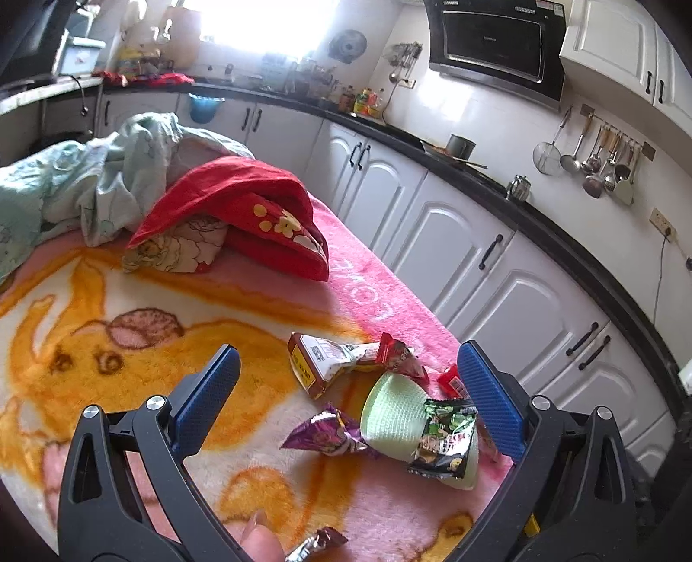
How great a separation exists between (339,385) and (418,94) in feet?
6.277

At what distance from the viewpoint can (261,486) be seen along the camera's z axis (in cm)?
14.1

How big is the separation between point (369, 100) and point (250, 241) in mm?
1747

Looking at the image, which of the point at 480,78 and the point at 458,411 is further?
the point at 480,78

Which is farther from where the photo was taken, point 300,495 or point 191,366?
point 191,366

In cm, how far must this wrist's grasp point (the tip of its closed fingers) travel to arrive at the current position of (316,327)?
16.7

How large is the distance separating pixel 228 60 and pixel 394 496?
212.2 centimetres

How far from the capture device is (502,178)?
3.787 ft

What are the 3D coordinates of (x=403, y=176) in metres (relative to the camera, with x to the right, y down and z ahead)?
(0.229, -0.396, 0.996)

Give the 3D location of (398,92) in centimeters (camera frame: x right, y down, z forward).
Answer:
(38.8, -135.8, 161.0)

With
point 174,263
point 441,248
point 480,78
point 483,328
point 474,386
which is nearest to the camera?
point 474,386

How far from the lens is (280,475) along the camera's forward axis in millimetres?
154

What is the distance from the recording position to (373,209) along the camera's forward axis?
115.4 cm

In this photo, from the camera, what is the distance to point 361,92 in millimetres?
1600

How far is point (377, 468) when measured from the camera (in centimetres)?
18.4

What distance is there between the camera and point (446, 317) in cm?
89.0

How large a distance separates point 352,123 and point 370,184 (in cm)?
36.2

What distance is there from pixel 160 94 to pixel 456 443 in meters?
1.524

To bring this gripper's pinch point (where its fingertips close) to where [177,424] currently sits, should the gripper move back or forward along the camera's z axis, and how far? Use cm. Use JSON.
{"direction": "back", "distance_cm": 7.2}

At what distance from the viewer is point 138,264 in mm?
240

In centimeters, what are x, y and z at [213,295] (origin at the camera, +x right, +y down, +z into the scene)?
(-14.5, 2.1, 26.7)

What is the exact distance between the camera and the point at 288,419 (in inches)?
7.71

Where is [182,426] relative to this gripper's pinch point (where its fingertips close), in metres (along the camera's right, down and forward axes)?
(-0.049, 0.011, -0.071)

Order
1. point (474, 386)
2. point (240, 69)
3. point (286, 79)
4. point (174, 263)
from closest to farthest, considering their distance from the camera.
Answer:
point (474, 386)
point (174, 263)
point (240, 69)
point (286, 79)

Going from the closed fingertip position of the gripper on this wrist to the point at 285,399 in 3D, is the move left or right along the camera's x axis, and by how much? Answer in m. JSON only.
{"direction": "left", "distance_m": 0.052}

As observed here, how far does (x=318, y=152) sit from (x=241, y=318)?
1415 millimetres

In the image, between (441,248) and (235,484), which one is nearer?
(235,484)
